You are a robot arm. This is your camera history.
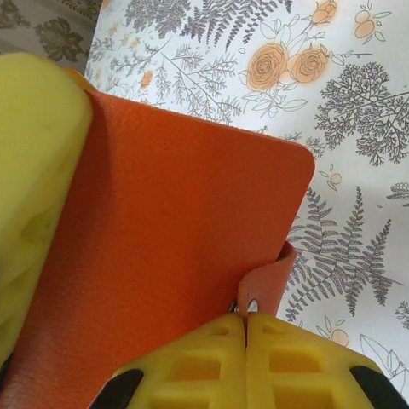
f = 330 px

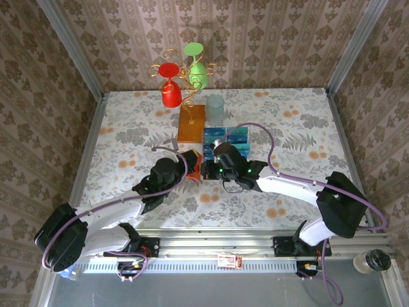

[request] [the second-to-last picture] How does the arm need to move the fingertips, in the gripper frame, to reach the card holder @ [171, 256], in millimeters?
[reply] 18 left / 27 up / 3 back
